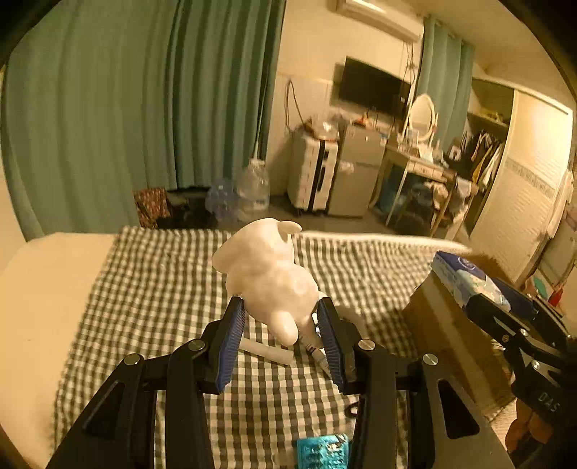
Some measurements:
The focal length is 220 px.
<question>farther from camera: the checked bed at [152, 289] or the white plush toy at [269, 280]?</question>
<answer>checked bed</answer>
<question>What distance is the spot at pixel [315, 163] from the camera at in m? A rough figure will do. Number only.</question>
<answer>1.55</answer>
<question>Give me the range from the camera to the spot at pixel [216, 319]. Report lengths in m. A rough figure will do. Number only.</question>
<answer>0.33</answer>
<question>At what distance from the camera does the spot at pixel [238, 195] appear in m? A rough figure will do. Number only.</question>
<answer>1.54</answer>
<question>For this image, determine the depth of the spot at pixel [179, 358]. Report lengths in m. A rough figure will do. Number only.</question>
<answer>0.07</answer>
